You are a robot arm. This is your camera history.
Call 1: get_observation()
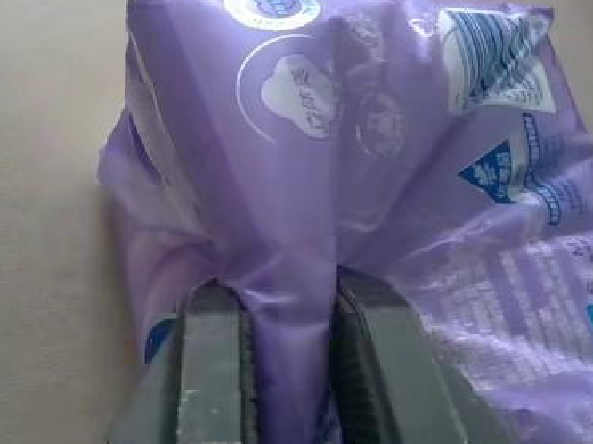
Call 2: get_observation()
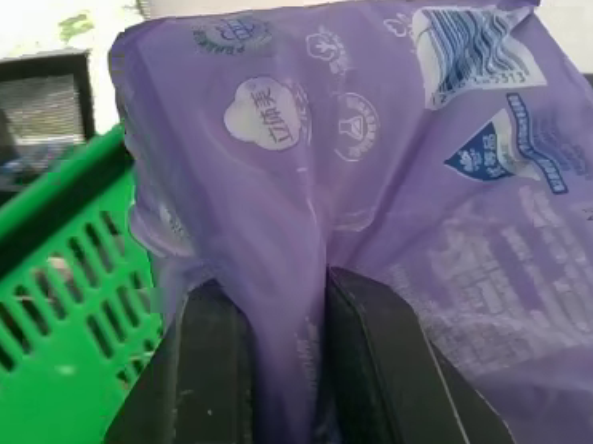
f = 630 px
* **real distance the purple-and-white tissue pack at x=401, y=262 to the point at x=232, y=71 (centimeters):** 4.5
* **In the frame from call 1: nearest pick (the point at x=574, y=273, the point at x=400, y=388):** point at x=400, y=388
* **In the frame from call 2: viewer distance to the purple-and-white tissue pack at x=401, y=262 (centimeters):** 11.5
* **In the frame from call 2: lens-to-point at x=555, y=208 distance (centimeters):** 13.0
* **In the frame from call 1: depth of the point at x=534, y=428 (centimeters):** 9.9
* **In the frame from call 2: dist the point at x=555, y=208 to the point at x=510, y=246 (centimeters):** 1.6
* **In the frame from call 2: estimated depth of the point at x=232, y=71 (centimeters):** 10.6
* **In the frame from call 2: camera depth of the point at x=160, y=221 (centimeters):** 11.0
